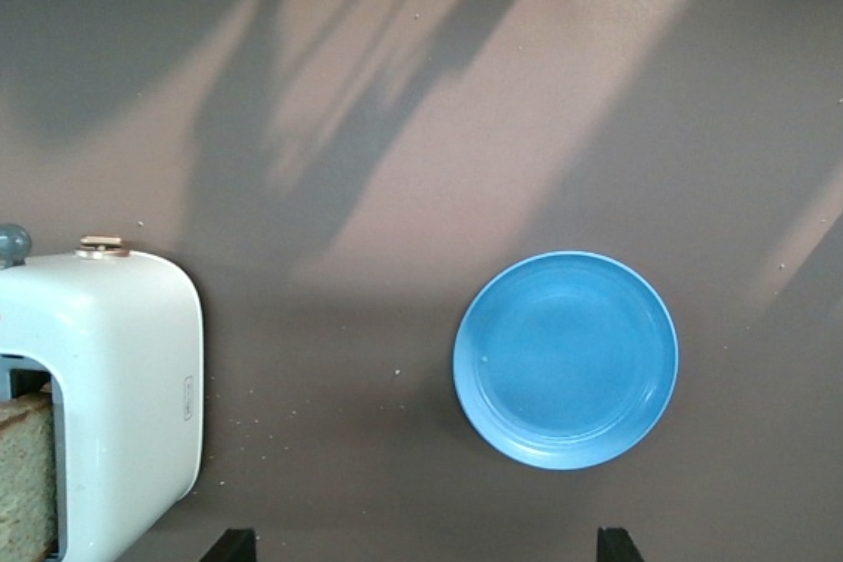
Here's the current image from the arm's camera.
> Scanning the camera image from right to left, does the white toaster show up earlier than the gripper?
a. yes
b. no
b
> From the camera's perspective, if the gripper moves sideways to knock the white toaster aside, is the gripper side closest to the white toaster its left or right?
a. right
b. left
b
